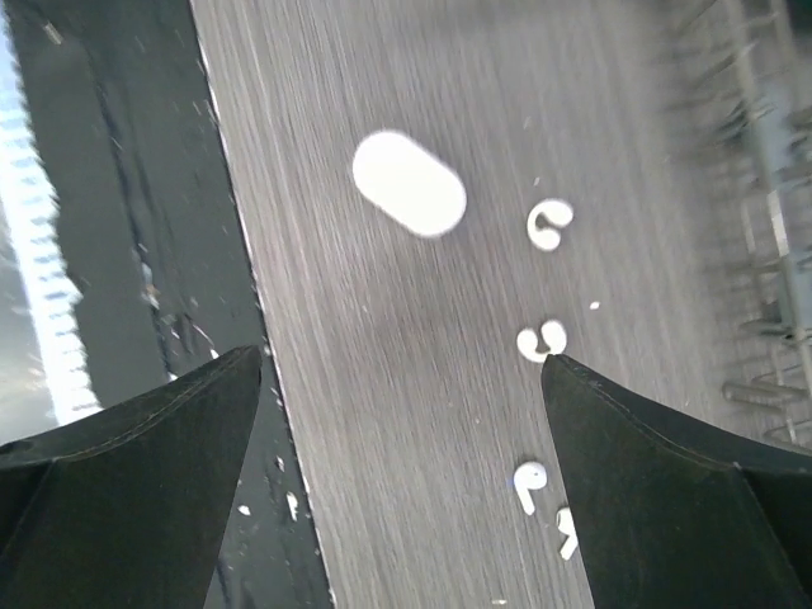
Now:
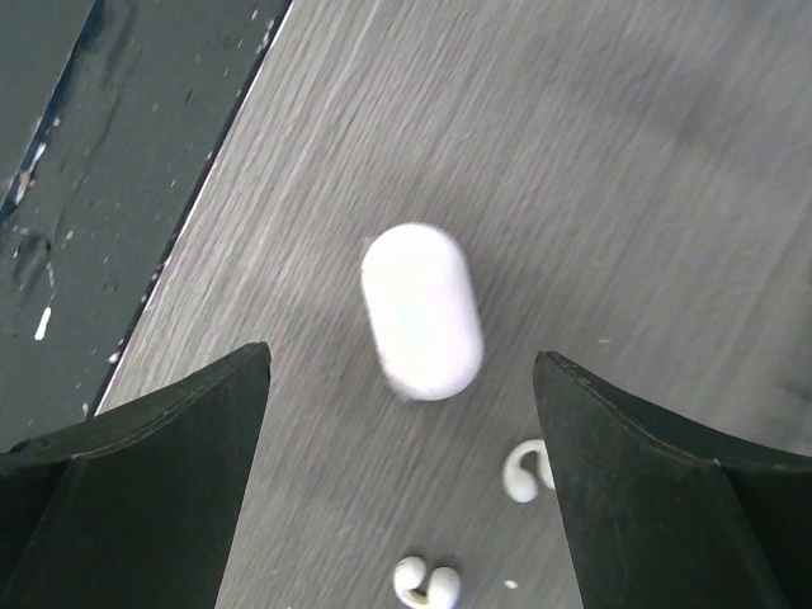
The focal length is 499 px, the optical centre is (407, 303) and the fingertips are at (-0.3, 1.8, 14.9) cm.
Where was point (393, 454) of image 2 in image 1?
[463, 281]
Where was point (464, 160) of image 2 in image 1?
[366, 91]
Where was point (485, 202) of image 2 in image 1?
[395, 101]
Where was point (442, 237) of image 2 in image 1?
[388, 133]
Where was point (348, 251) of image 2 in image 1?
[345, 190]
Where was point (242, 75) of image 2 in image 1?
[216, 143]
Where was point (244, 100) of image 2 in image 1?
[226, 155]
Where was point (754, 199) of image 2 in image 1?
out of view
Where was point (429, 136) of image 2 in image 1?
[336, 91]
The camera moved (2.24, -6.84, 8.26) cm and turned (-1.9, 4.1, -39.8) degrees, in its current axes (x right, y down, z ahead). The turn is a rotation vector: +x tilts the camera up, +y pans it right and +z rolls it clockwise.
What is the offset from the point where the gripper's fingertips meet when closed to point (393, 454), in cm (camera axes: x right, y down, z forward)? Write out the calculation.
In image 1: (463, 281)
Lens distortion: small
Without the rotation = (463, 281) rotated by (1.9, -4.1, 39.8) degrees = (436, 295)
Disparity in y = 295 - 454 = -159 px
Pixels from centre = 295 - 303 = -8 px
Depth = (focal length * move down - pixels from centre * move ahead) / disparity = (499 * (-6.84) - (-8) * 8.26) / (-159) = (-3413.16 - (-66.08)) / (-159) = -3347.08 / (-159) = 21.1 cm
Right of the camera = (x - centre x) * depth / focal length = (393 - 407) * 21.1 / 499 = -0.6 cm
Down from the camera = (y - centre y) * depth / focal length = (454 - 303) * 21.1 / 499 = 6.4 cm
From the fingertips = (right, down, depth) - fingertips = (-0.6, 6.4, 21.1) - (-0.3, 1.8, 14.9) = (-0.3, 4.6, 6.2) cm
Would closing now pinch that exact spot? no
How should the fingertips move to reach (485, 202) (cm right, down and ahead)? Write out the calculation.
In image 1: (395, 101)
Lens distortion: small
Without the rotation = (395, 101) rotated by (1.9, -4.1, 39.8) degrees = (501, 112)
Disparity in y = 112 - 202 = -90 px
Pixels from centre = 112 - 303 = -191 px
Depth = (focal length * move down - pixels from centre * move ahead) / disparity = (499 * (-6.84) - (-191) * 8.26) / (-90) = (-3413.16 - (-1577.66)) / (-90) = -1835.5 / (-90) = 20.4 cm
Right of the camera = (x - centre x) * depth / focal length = (485 - 407) * 20.4 / 499 = 3.2 cm
Down from the camera = (y - centre y) * depth / focal length = (202 - 303) * 20.4 / 499 = -4.1 cm
From the fingertips = (right, down, depth) - fingertips = (3.2, -4.1, 20.4) - (-0.3, 1.8, 14.9) = (3.5, -5.9, 5.5) cm
Would closing now pinch that exact spot? no
